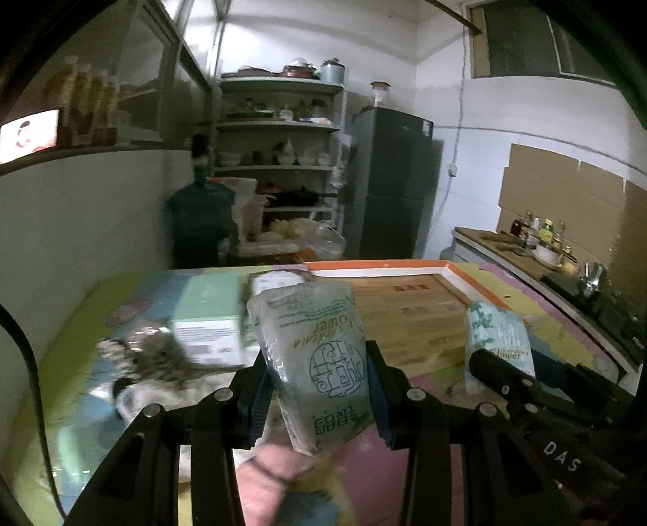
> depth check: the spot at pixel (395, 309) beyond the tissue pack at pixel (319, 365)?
yes
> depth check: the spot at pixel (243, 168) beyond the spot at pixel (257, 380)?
yes
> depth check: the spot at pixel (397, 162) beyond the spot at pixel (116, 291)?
yes
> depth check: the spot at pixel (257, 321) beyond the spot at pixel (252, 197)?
no
